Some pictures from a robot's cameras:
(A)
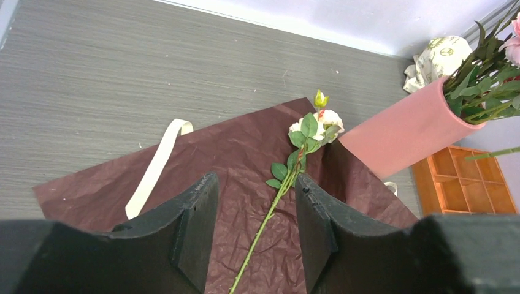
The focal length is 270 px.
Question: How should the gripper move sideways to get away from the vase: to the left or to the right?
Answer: Left

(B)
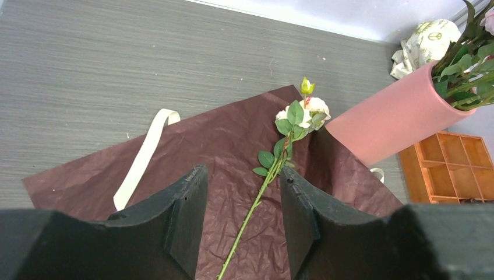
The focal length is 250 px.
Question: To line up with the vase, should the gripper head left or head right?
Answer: Right

